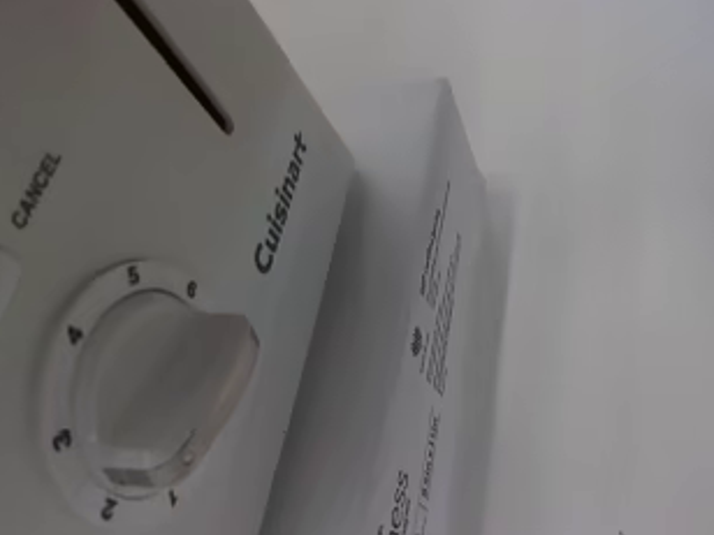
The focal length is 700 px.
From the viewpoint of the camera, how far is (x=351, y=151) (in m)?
0.246

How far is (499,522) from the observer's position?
22.4cm

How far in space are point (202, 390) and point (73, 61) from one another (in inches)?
2.57

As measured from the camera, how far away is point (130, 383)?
0.435 ft

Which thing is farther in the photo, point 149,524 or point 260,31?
point 260,31

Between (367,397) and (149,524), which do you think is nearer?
(149,524)

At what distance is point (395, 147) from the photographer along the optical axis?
240mm

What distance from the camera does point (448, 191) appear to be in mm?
246

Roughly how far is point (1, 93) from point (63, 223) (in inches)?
0.93

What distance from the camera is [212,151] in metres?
0.165

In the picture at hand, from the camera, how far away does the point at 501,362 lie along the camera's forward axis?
0.825 ft

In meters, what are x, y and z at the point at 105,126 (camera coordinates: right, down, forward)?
(-0.048, -0.027, 0.136)

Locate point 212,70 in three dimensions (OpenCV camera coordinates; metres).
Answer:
(-0.034, -0.046, 0.167)

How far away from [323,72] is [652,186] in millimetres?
184

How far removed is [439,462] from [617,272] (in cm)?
9.4

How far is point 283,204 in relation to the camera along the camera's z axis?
0.193m

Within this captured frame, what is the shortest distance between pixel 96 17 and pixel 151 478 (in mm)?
87

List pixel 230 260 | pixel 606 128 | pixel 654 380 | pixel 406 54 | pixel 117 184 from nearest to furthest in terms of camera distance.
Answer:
pixel 117 184, pixel 230 260, pixel 654 380, pixel 606 128, pixel 406 54

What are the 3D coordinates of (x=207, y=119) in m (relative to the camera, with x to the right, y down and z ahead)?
(-0.035, -0.034, 0.164)

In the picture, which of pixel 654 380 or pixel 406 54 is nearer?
pixel 654 380

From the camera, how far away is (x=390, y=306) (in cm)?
21.2

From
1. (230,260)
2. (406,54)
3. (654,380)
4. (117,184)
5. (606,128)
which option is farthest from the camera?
(406,54)
